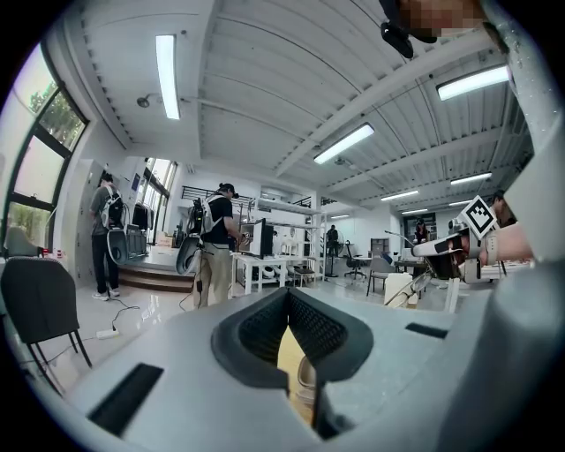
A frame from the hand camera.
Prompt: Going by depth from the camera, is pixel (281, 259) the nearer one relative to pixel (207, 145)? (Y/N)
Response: Y

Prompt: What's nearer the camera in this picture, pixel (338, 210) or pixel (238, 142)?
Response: pixel (238, 142)

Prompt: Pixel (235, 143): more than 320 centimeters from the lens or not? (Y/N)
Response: N

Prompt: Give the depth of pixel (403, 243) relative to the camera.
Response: 496 centimeters

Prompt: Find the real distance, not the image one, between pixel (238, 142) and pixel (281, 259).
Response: 236 centimeters

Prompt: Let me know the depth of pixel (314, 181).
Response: 396 centimeters

